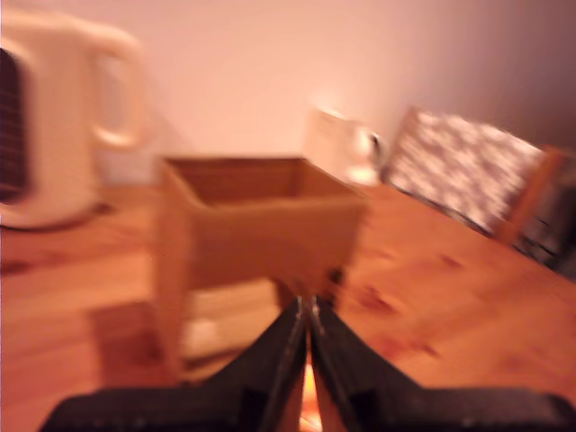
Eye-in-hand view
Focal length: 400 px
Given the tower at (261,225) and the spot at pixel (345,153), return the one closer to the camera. tower at (261,225)
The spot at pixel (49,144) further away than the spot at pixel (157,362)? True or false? True
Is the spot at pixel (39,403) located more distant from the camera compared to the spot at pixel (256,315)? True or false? False
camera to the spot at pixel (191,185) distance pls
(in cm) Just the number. 38.2
